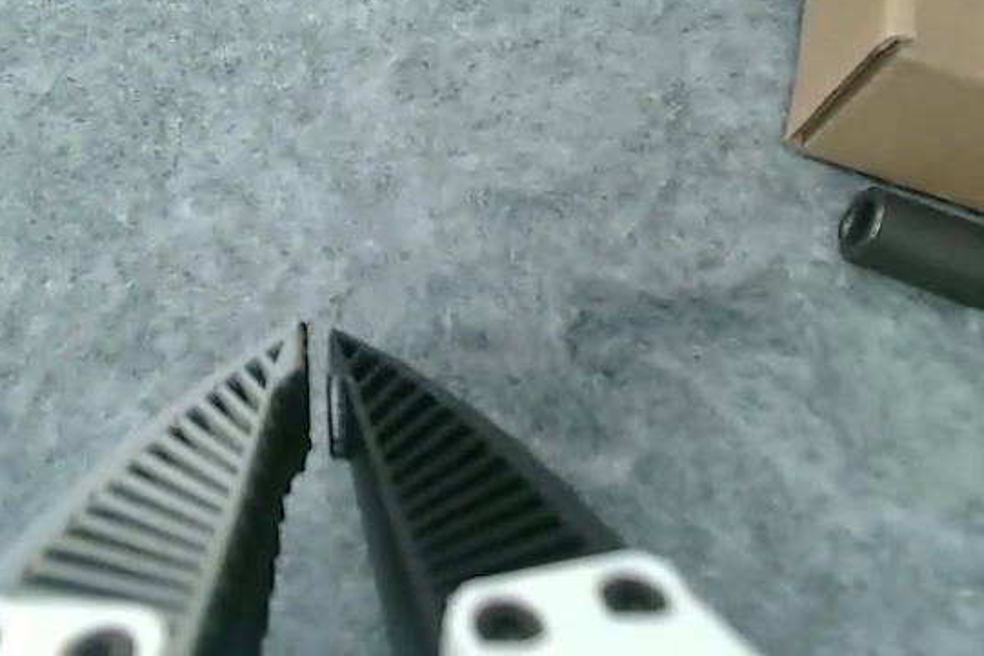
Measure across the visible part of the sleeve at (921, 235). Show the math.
True size ~ 1.8 cm
Endpoints: (904, 283), (932, 206)
Apparent size = sqrt((932 - 904)**2 + (283 - 206)**2) = 82 px
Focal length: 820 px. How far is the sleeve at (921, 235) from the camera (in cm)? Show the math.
Depth = focal length * true size / apparent size = 820 * 1.8 / 82 = 18.0 cm
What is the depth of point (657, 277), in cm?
19.1
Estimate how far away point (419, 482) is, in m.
0.096
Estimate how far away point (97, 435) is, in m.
0.172
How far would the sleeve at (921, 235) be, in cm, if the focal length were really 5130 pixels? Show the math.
Depth = focal length * true size / apparent size = 5130 * 1.8 / 82 = 112.6 cm
